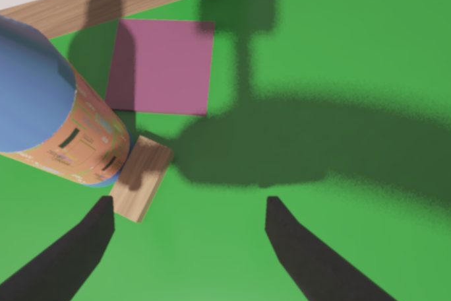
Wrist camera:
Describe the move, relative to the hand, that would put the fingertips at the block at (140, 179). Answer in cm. That's 3.4 centimeters to the left, 0.0 centimeters up and 5.5 centimeters forward.
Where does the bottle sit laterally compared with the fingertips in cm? For the bottle: 6.2 centimeters to the left.
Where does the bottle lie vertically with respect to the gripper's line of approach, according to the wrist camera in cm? A correction of 6.6 centimeters up.
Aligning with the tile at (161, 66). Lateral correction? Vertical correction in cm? Roughly 2.2 centimeters to the left and 7.4 centimeters up.
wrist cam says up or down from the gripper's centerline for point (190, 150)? Camera frame says up.
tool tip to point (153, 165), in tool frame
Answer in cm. 2.5 centimeters to the left, 0.9 centimeters up and 5.8 centimeters forward in the hand's frame.
